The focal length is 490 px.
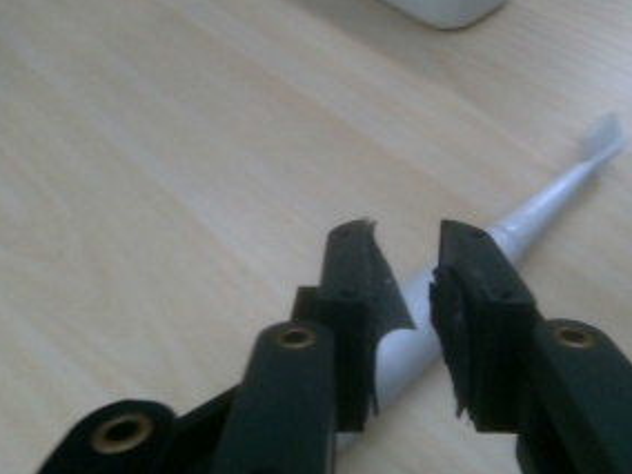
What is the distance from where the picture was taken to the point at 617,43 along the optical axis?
0.25 metres

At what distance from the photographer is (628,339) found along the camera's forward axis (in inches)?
6.37

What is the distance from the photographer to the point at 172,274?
0.19 m

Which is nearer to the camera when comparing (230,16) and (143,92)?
(143,92)

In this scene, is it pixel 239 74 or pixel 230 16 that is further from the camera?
pixel 230 16

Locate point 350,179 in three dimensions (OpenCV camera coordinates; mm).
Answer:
(15, -25, 209)

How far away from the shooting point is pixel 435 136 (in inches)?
8.61

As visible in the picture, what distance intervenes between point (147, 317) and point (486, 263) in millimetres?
135

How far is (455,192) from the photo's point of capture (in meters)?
0.20

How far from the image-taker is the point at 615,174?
0.20 metres

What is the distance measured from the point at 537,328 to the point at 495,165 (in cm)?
15.2

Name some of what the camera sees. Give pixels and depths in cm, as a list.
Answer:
- toothbrush [544,201]: 18.8 cm

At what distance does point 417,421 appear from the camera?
15.4 centimetres

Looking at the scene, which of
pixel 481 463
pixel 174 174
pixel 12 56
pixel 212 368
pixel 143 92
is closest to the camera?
pixel 481 463

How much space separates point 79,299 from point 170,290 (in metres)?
0.03

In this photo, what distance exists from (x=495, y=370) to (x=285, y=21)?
248 mm

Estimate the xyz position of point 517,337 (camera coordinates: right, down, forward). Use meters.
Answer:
(0.031, 0.015, 0.072)

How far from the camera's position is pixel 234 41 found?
0.26m
